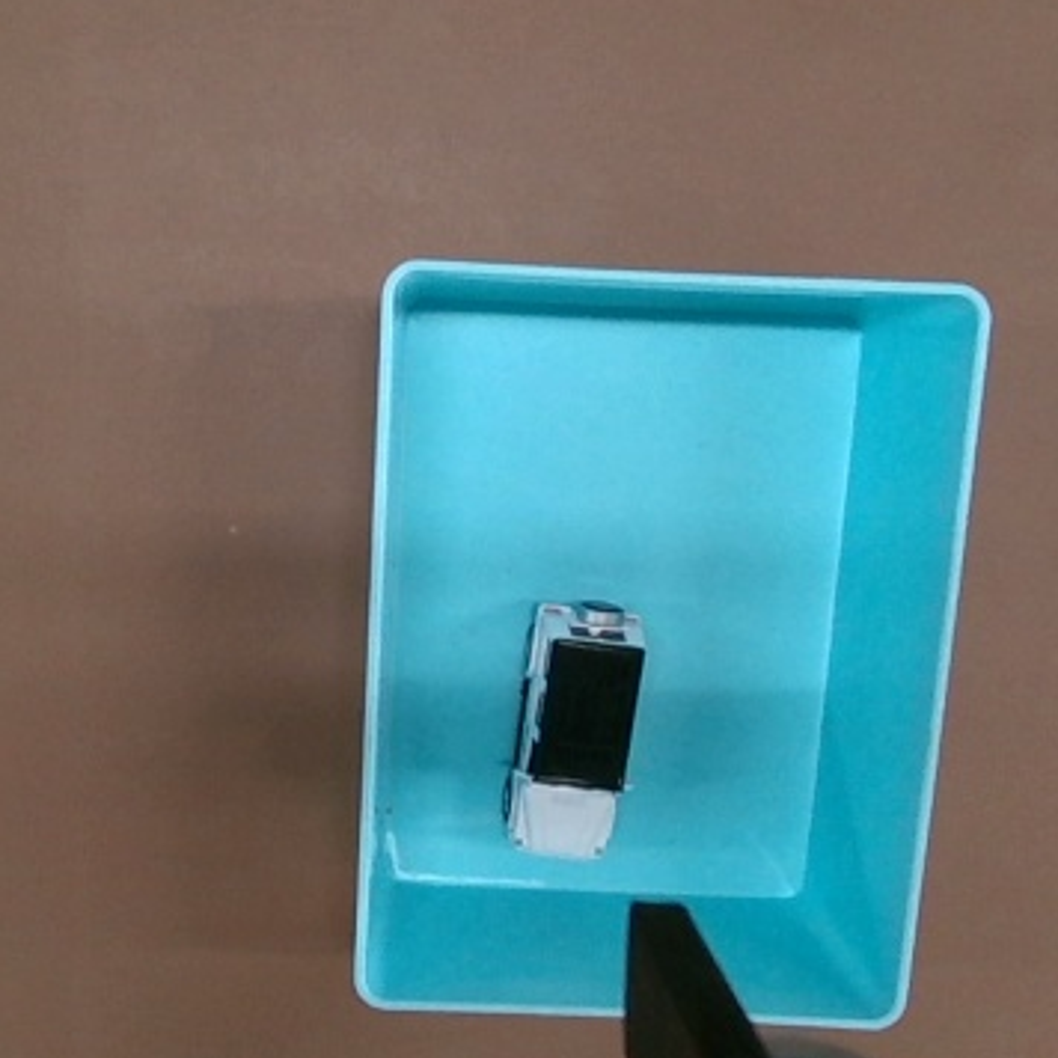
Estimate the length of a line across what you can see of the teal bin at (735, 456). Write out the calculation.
Real size ≈ 26.3 cm
Opposite edges: (369, 633), (951, 658)
Apparent size = √((951 - 369)² + (658 - 633)²) = 583 px
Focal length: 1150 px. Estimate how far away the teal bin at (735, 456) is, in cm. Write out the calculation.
Distance = focal length · real size / apparent size = 1150 · 26.3 / 583 = 51.9 cm
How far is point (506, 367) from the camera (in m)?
0.557
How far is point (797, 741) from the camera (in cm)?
57.9
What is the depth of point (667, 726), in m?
0.581
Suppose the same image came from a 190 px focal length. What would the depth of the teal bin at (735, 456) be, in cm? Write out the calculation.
Distance = focal length · real size / apparent size = 190 · 26.3 / 583 = 8.6 cm
